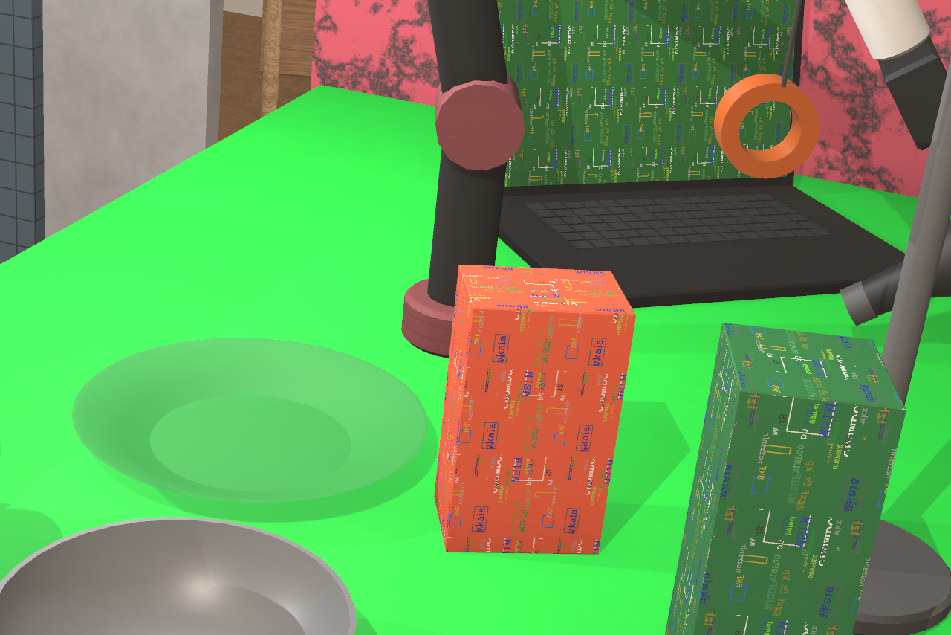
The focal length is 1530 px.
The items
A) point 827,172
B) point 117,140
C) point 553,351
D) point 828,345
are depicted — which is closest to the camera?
point 828,345

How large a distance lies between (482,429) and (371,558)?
0.097m

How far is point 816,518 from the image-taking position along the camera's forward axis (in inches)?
27.27

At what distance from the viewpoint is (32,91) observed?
2.595 metres

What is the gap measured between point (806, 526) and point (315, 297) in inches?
22.49

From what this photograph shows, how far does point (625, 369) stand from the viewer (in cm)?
83.6

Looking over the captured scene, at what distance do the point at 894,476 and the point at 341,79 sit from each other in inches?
36.18

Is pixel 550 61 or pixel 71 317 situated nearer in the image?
pixel 71 317

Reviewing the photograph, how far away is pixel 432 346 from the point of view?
110.3 cm

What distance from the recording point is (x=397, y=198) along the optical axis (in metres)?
1.415

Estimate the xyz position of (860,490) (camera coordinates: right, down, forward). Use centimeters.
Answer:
(17.3, 7.8, 68.6)

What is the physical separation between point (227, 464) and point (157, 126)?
1.251 meters

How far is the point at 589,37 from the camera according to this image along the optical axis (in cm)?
141.7

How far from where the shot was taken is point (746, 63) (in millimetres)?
1490

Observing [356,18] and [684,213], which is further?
[356,18]

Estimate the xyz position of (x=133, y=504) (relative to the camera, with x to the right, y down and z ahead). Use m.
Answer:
(-0.197, 0.108, 0.882)

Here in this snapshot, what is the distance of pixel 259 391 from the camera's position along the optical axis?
3.336 feet

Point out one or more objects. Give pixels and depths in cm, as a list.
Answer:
- plate [250, 420]: 98.1 cm
